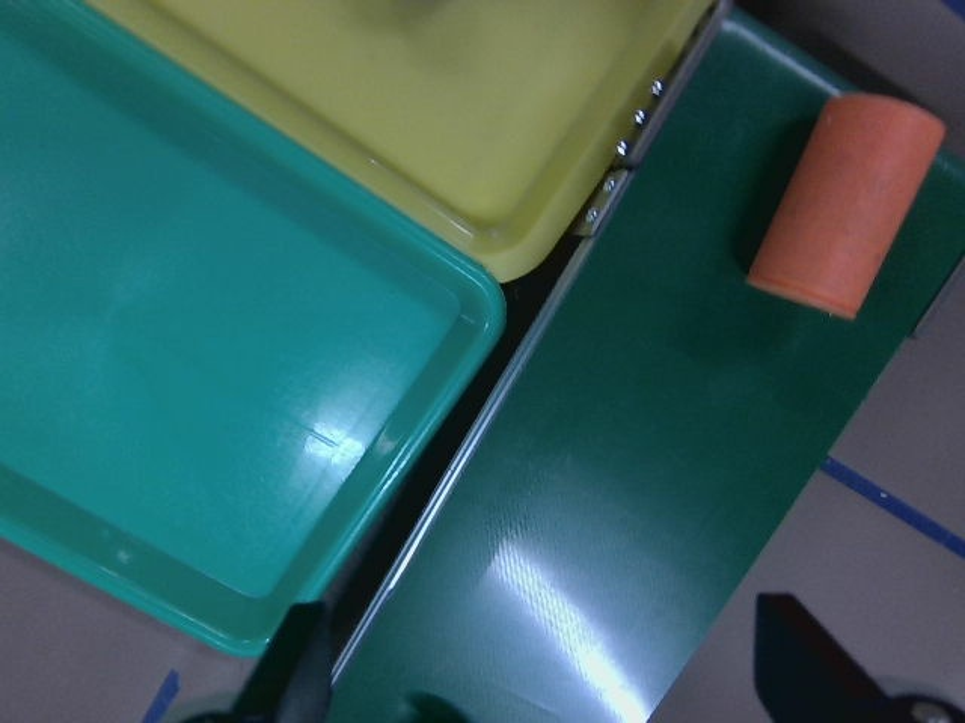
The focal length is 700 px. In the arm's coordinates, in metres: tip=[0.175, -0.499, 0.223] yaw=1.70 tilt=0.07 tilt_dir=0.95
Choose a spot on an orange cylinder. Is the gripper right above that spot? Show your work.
Orange cylinder: pixel (872, 146)
Where the gripper would land: (493, 432)
Offset right in the picture ≈ 0.146 m
Offset up in the picture ≈ 0.117 m
Picture right, in the arm's axes = (cos(yaw), sin(yaw)) = (cos(1.70), sin(1.70)) = (-0.129, 0.992)
Picture up, in the arm's axes = (-sin(yaw), cos(yaw)) = (-0.992, -0.129)
Move = offset right · picture right + offset up · picture up = 0.146 · (-0.129, 0.992) + 0.117 · (-0.992, -0.129) = (-0.135, 0.130) m
New position = tip + move = (0.175, -0.499) + (-0.135, 0.130) = (0.040, -0.369) m
Distance to move = √((-0.135)² + 0.130²) = 0.187 m
Lined up (within 0.02 m)? 0.187 ≥ 0.02, so no
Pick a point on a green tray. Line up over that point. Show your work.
Green tray: pixel (238, 342)
Where the gripper would land: (493, 432)
Offset right in the picture ≈ -0.128 m
Offset up in the picture ≈ 0.038 m
Picture right, in the arm's axes = (cos(yaw), sin(yaw)) = (cos(1.70), sin(1.70)) = (-0.129, 0.992)
Picture up, in the arm's axes = (-sin(yaw), cos(yaw)) = (-0.992, -0.129)
Move = offset right · picture right + offset up · picture up = -0.128 · (-0.129, 0.992) + 0.038 · (-0.992, -0.129) = (-0.021, -0.132) m
New position = tip + move = (0.175, -0.499) + (-0.021, -0.132) = (0.154, -0.631) m
Distance to move = √((-0.021)² + (-0.132)²) = 0.134 m
Lined up already (within 0.02 m)? 0.134 ≥ 0.02, so no
